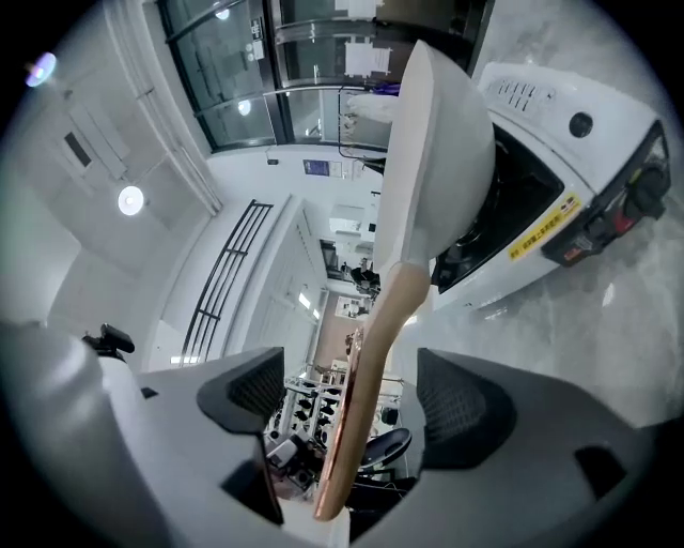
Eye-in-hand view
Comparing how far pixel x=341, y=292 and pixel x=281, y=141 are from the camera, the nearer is pixel x=281, y=141.
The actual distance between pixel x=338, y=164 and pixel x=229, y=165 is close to 232 centimetres.
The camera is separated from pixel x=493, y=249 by 13 centimetres.
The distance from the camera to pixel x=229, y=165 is 252 centimetres.
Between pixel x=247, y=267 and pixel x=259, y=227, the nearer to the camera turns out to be pixel x=247, y=267.
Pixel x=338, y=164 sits 232 centimetres from the camera.
